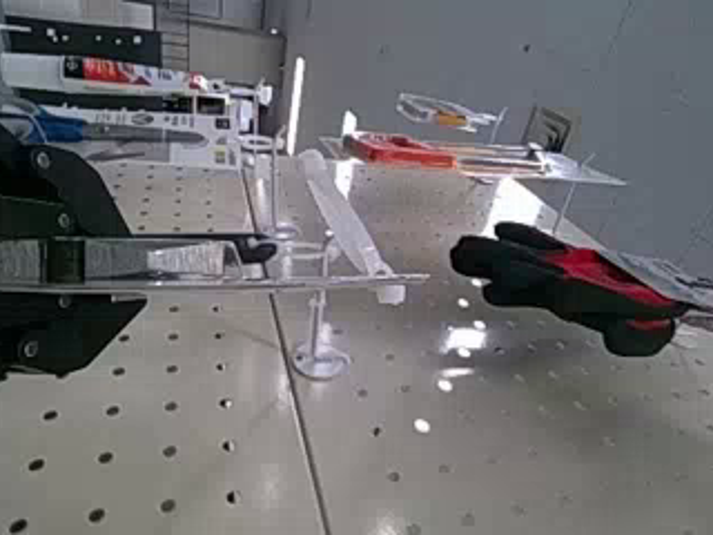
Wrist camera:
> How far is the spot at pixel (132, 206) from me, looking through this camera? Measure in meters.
About 0.441 meters
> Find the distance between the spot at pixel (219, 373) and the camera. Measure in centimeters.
About 28.6 centimeters
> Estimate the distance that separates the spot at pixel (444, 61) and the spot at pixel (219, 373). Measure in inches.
About 103.1 inches
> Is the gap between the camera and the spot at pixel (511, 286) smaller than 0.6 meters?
Yes
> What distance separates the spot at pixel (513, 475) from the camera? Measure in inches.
About 10.4 inches
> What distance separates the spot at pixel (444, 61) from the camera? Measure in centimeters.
About 256.9 centimeters
